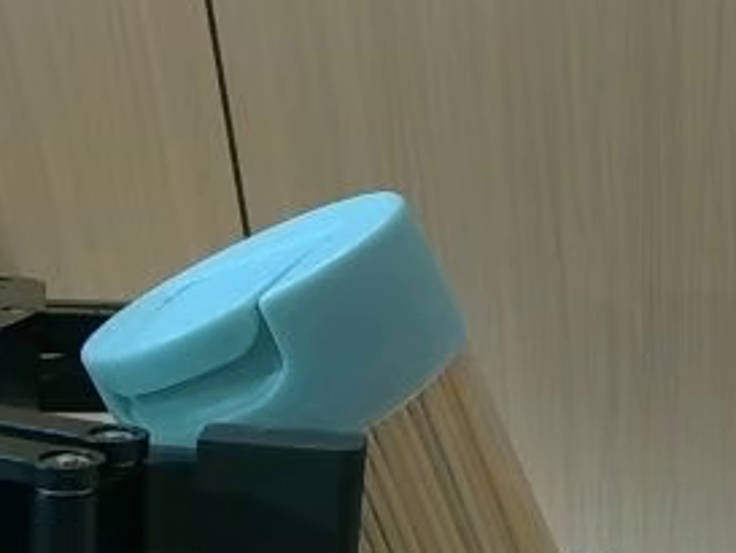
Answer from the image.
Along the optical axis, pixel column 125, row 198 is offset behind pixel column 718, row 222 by 219 millimetres.
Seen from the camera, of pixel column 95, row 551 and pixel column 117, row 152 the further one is pixel column 117, row 152.
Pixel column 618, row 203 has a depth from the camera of 531 millimetres.
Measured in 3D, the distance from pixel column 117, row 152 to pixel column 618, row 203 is 346 millimetres.
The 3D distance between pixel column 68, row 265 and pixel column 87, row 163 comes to 88 millimetres.
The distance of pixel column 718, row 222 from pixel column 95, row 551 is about 447 millimetres.
